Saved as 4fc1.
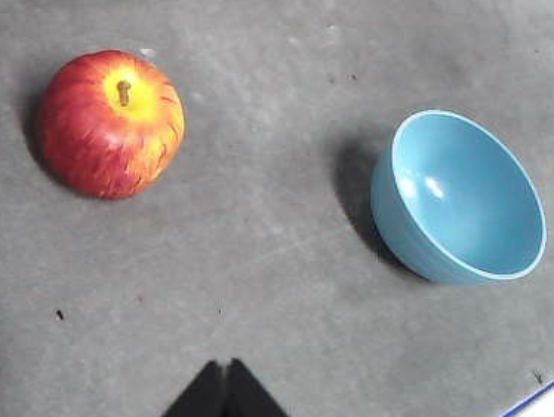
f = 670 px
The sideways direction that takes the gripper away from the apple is right.
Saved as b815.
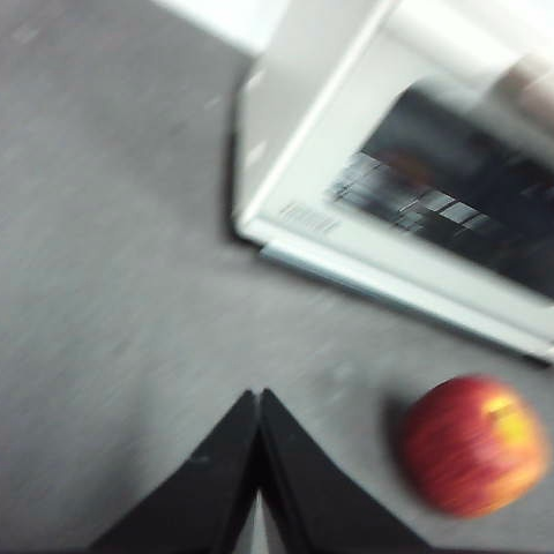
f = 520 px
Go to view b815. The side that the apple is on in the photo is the right.
